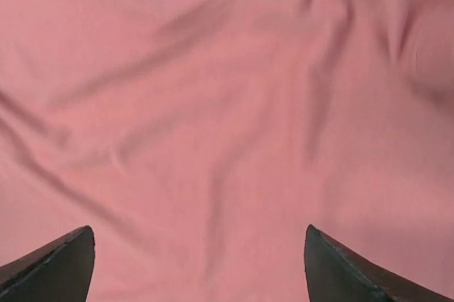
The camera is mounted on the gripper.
how much further forward from the fingertips to the pink cloth at 197,100
6.5 in
Determine whether the gripper is lined up with the pink cloth at 197,100 to a tolerance of 1 in.
No
